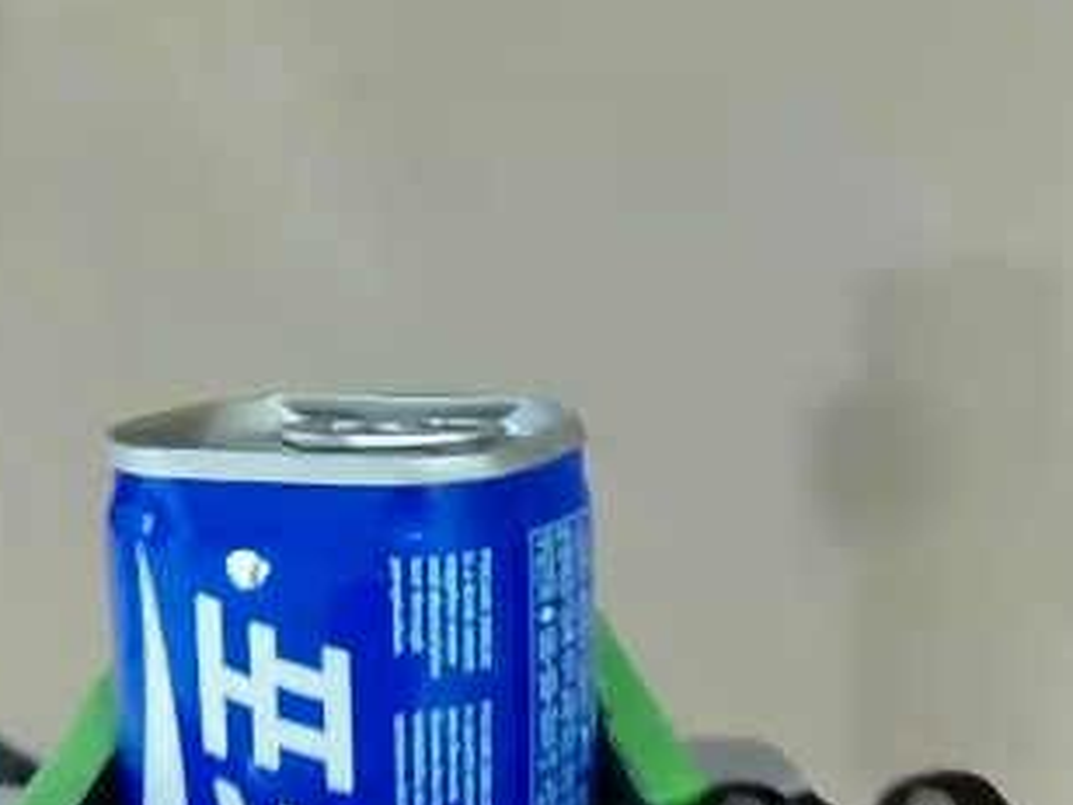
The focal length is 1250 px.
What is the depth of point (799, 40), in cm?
31.4
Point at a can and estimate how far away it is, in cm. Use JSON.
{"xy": [350, 580], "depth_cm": 9.9}
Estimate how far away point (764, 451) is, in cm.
32.5
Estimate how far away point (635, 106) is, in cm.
34.1
